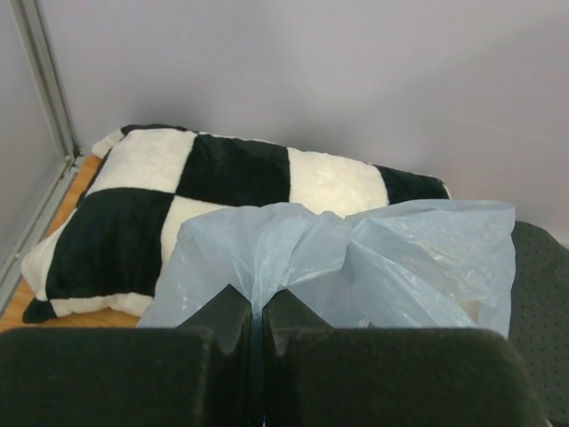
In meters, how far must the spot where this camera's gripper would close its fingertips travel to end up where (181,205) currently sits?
0.366

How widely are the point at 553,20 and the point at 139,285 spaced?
66.1cm

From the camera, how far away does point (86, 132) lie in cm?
73.2

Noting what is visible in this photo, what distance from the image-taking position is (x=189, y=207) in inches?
19.35

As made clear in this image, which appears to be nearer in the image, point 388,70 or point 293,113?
point 388,70

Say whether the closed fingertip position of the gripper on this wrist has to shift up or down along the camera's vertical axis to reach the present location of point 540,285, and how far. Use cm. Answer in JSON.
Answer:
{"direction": "down", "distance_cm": 11.9}

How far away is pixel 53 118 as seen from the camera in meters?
0.677

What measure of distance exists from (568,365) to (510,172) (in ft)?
1.143

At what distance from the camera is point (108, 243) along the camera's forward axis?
0.474 metres

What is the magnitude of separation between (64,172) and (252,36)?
18.11 inches

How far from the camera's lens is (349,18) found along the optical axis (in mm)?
545

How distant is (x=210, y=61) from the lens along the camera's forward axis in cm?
60.3

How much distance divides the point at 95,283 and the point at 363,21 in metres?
0.510

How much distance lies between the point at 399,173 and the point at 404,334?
0.632m

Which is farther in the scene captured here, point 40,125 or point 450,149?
point 450,149

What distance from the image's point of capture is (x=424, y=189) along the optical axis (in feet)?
2.068

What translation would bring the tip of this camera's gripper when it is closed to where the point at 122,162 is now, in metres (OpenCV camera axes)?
(-0.227, -0.095, 0.396)

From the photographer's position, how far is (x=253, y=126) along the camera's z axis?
0.703 metres

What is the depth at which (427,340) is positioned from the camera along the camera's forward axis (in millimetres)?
35

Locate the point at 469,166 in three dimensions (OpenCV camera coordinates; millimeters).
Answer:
(351, -89, 752)

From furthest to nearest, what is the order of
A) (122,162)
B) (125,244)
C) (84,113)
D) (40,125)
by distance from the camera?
(84,113), (40,125), (122,162), (125,244)

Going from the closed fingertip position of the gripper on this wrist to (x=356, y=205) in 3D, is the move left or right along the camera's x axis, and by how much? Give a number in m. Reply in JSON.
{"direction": "right", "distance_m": 0.109}

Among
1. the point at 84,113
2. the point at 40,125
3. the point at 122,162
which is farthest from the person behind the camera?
the point at 84,113

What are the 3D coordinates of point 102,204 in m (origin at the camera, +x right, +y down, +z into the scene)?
(-0.242, -0.012, 0.493)

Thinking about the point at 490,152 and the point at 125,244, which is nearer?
the point at 125,244

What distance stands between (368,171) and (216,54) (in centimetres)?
29.8

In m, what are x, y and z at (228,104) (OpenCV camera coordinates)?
(-0.100, -0.190, 0.667)
